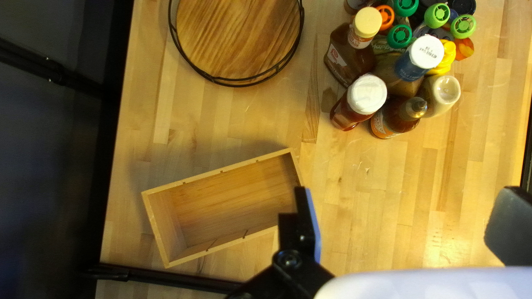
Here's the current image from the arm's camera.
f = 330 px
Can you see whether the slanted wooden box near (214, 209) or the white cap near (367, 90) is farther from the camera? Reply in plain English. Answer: Of the slanted wooden box near (214, 209) and the white cap near (367, 90), the camera is farther from the slanted wooden box.
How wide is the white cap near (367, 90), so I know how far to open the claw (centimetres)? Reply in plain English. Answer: For the white cap near (367, 90), the width is 5.8 centimetres.
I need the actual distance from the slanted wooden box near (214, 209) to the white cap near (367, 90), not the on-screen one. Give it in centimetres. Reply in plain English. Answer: The segment joining the slanted wooden box near (214, 209) and the white cap near (367, 90) has a length of 34.0 centimetres.
